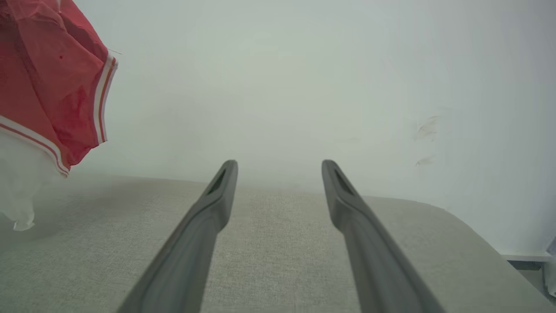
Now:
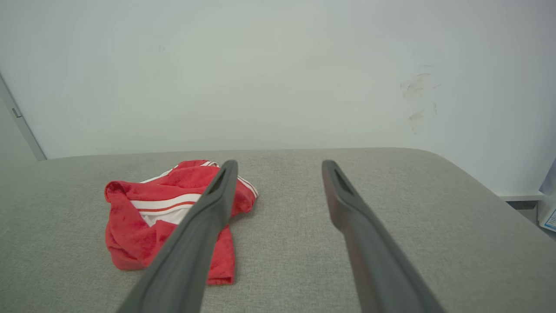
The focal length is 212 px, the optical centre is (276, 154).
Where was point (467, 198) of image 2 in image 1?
[500, 294]
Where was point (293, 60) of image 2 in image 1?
[294, 85]
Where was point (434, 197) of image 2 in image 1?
[461, 292]
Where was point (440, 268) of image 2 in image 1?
out of view
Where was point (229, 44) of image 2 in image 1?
[222, 59]
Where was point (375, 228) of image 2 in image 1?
on the gripper
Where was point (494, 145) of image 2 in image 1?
[502, 201]
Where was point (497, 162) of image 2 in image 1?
[503, 219]
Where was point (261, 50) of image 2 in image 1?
[258, 70]
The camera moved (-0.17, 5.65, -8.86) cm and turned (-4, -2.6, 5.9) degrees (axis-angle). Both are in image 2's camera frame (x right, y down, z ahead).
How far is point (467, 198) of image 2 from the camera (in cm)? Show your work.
Match in image 1: (500, 294)
Lens distortion: too large to triangulate
Depth ≈ 32.0 cm
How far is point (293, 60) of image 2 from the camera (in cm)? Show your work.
Match in image 1: (294, 85)
Lens distortion: small
With the camera's turn undone = (294, 85) rotated by (4, 2.6, -5.9) degrees = (296, 66)
Shift in y = 66 - 60 = 6 px, too small to triangulate
Depth ≈ 60.1 cm
